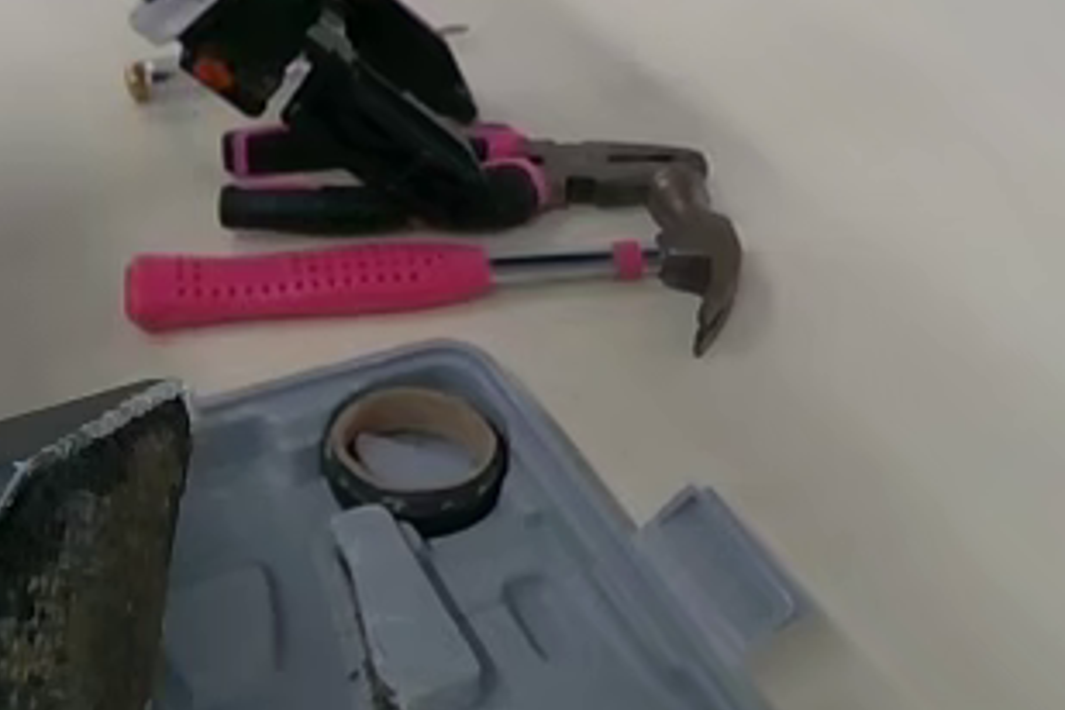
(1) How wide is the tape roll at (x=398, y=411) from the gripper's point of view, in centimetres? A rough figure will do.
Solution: Probably around 4 centimetres.
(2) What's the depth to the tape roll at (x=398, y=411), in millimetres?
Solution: It's about 333 millimetres away.
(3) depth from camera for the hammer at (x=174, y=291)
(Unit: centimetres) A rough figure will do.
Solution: The depth is 37 centimetres.
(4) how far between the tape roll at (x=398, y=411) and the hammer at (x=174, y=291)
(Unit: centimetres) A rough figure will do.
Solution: ~8 centimetres
